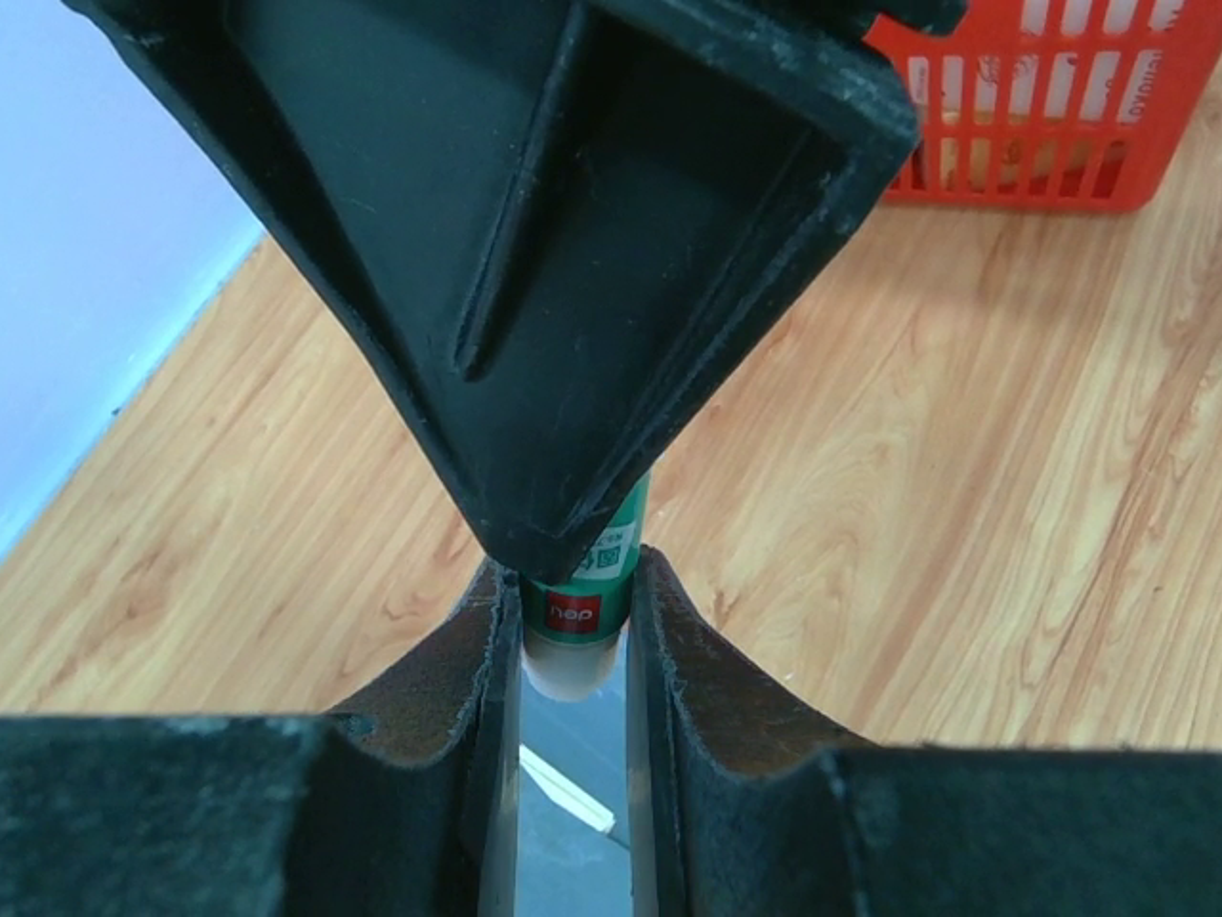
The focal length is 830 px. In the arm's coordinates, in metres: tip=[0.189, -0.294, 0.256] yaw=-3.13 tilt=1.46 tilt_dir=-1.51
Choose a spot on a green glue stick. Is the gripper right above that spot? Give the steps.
Green glue stick: pixel (575, 612)
Spot straight below the gripper: (579, 563)
Offset right in the picture: about 0.006 m
Offset up in the picture: about -0.016 m
Picture right, in the arm's axes = (cos(yaw), sin(yaw)) = (cos(-3.13), sin(-3.13)) = (-1.000, -0.012)
Picture up, in the arm's axes = (-sin(yaw), cos(yaw)) = (0.012, -1.000)
Move = offset right * picture right + offset up * picture up = 0.006 * (-1.000, -0.012) + (-0.016) * (0.012, -1.000) = (-0.006, 0.016) m
New position = tip + move = (0.189, -0.294) + (-0.006, 0.016) = (0.183, -0.278) m
Distance to move = sqrt((-0.006)^2 + 0.016^2) = 0.017 m
Lined up (within 0.02 m)? 0.017 < 0.02, so yes
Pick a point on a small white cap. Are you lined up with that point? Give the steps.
Small white cap: pixel (569, 667)
Spot straight below the gripper: (579, 563)
Offset right in the picture: about 0.000 m
Offset up in the picture: about -0.021 m
Picture right, in the arm's axes = (cos(yaw), sin(yaw)) = (cos(-3.13), sin(-3.13)) = (-1.000, -0.012)
Picture up, in the arm's axes = (-sin(yaw), cos(yaw)) = (0.012, -1.000)
Move = offset right * picture right + offset up * picture up = 0.000 * (-1.000, -0.012) + (-0.021) * (0.012, -1.000) = (0.000, 0.021) m
New position = tip + move = (0.189, -0.294) + (0.000, 0.021) = (0.189, -0.273) m
Distance to move = sqrt(0.000^2 + 0.021^2) = 0.021 m
Lined up (within 0.02 m)? 0.021 >= 0.02, so no
